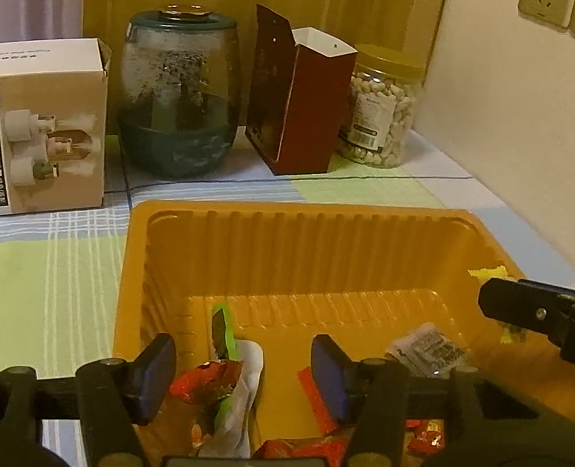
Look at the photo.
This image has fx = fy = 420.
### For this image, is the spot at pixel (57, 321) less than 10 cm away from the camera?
no

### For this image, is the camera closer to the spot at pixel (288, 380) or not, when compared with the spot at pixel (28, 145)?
yes

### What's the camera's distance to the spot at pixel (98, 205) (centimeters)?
approx. 36.6 cm

